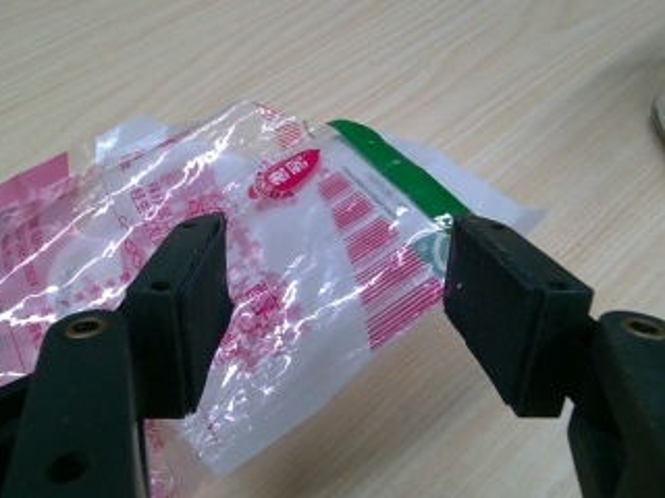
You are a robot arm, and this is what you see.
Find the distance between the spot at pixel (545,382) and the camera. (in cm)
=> roughly 7.7 cm
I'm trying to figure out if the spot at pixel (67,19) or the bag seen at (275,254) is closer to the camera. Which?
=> the bag seen at (275,254)
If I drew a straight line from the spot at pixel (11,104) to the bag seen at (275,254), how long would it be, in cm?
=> roughly 20.6 cm
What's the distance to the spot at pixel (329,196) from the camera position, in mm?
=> roughly 152 mm
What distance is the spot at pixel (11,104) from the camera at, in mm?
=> roughly 243 mm
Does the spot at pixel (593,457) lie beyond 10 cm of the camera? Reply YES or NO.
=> NO
